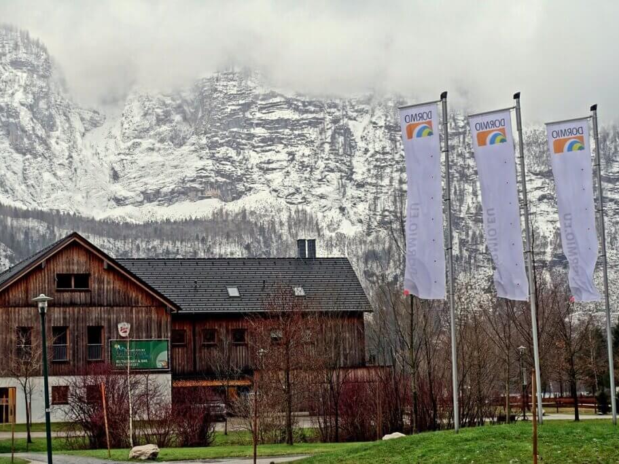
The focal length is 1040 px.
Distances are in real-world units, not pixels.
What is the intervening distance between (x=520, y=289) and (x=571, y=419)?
20972 mm

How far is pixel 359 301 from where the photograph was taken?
204 ft

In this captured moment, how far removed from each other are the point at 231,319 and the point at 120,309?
7872 mm

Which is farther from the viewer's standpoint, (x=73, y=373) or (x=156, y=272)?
(x=156, y=272)

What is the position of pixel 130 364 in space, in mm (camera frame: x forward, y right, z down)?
(54103, -9311, 6904)

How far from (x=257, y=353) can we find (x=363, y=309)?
17.4 meters

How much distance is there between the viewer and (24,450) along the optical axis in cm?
4067

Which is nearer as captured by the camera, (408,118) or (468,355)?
(408,118)

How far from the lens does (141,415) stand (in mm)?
44124

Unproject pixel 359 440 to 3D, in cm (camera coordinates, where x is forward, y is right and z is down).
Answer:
(4255, 206, 856)

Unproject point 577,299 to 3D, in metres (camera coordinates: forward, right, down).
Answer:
(31.45, 8.12, 2.04)

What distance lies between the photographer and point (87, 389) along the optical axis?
4273 cm

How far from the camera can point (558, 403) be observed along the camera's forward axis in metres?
67.7

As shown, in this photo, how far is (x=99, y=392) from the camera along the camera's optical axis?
42.3 m

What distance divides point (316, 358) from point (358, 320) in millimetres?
16420

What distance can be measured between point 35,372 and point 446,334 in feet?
90.1

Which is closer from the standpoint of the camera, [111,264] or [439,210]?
[439,210]

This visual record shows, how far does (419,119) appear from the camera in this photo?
31.6m

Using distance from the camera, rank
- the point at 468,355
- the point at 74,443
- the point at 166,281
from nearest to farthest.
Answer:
the point at 74,443
the point at 468,355
the point at 166,281

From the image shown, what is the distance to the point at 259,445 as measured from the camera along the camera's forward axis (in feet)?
131

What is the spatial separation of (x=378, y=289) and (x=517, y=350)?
1371 centimetres

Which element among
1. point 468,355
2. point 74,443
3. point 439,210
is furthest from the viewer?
point 468,355

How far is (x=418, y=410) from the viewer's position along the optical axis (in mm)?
43637
